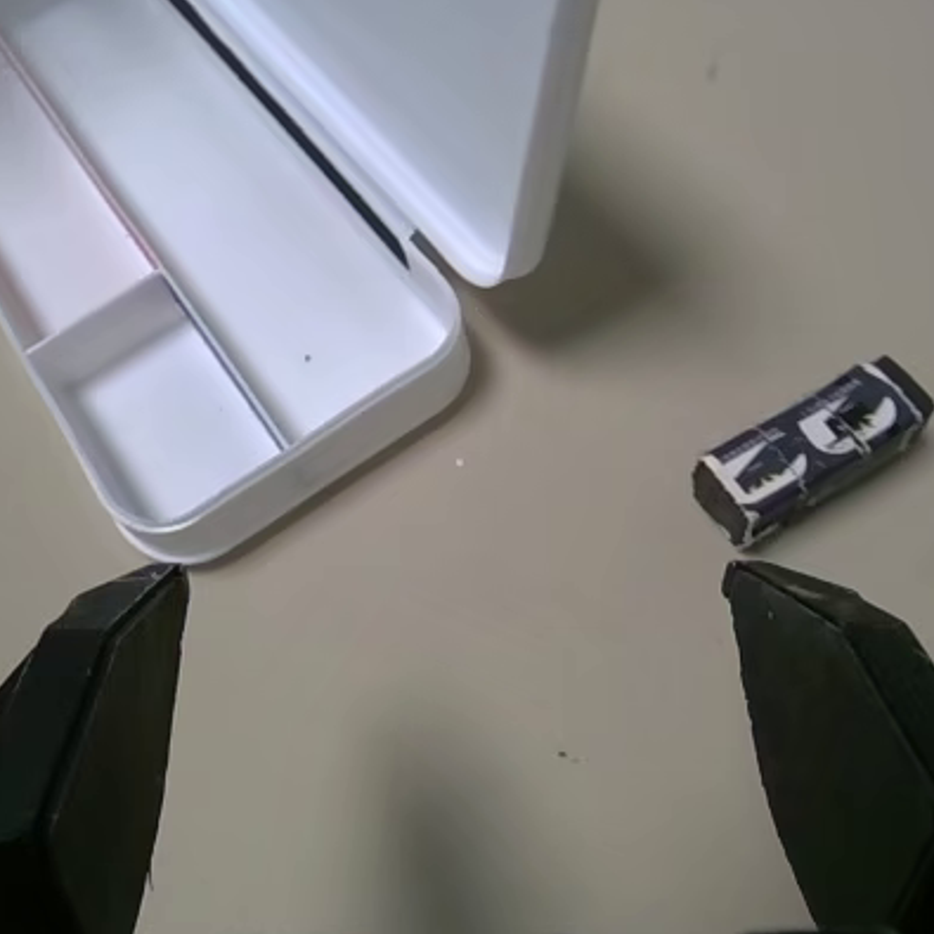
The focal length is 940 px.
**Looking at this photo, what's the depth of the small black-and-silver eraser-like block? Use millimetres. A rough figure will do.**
173mm

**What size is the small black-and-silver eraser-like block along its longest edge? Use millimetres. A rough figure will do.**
46mm

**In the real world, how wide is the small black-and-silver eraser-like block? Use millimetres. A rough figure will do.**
18mm

